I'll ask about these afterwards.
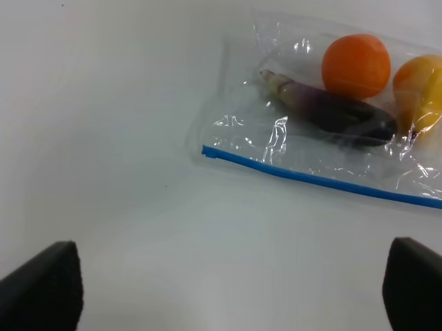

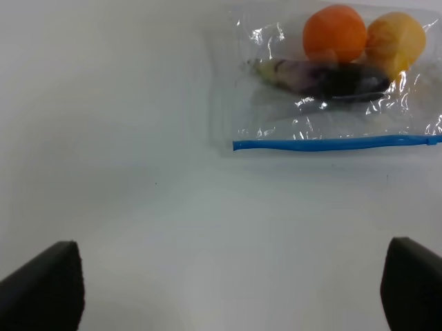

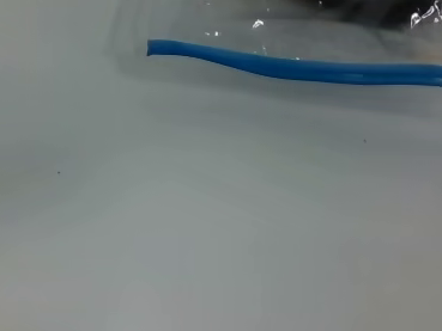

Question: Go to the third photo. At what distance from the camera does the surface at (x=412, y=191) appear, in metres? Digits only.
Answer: 0.452

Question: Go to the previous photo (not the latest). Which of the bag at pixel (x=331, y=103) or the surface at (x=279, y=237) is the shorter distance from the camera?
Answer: surface at (x=279, y=237)

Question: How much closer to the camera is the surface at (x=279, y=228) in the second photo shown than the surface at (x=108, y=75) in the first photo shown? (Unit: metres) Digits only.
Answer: 0.074

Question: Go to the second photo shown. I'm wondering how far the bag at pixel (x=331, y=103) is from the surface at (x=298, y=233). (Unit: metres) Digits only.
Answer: 0.172

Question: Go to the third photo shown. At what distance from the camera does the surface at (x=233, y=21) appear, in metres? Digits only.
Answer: 0.491

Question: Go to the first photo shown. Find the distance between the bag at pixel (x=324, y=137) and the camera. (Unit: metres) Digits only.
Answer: 0.457

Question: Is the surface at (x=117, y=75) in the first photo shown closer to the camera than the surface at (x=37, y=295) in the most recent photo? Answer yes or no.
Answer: no

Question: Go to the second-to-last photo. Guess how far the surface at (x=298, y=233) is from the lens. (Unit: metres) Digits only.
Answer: 0.413

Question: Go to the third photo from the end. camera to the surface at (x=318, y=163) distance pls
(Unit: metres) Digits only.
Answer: 0.450

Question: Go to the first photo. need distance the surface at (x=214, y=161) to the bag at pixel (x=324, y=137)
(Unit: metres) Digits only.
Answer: 0.123

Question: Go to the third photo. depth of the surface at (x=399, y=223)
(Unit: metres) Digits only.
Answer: 0.440

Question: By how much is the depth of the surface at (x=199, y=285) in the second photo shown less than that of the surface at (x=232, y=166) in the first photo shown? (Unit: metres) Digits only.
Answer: 0.063

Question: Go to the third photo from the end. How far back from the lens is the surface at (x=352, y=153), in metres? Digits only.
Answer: 0.454

